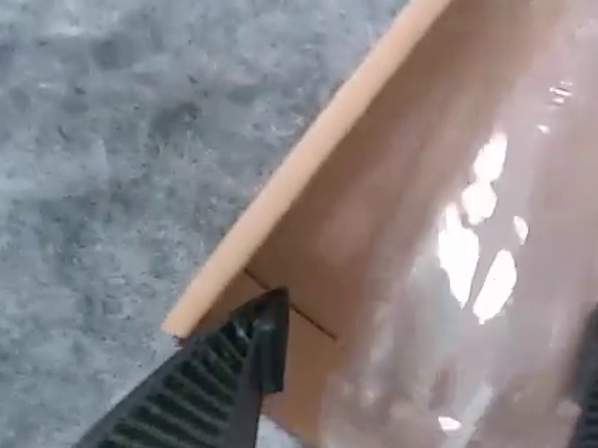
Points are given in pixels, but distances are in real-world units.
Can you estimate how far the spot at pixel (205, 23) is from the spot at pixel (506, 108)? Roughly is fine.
About 3 inches apart.
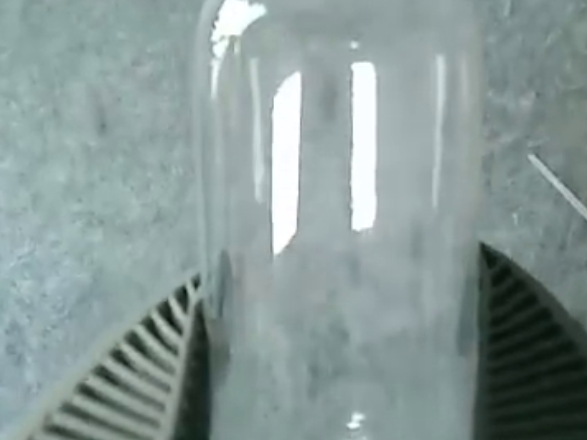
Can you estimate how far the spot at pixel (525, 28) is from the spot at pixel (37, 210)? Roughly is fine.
About 10 inches apart.
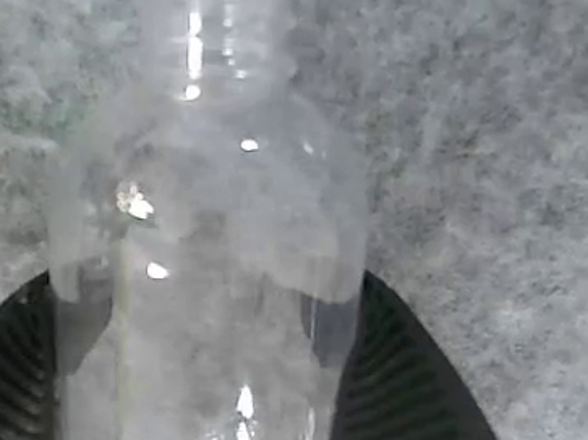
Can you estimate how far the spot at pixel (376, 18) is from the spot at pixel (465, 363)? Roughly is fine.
About 3 inches apart.
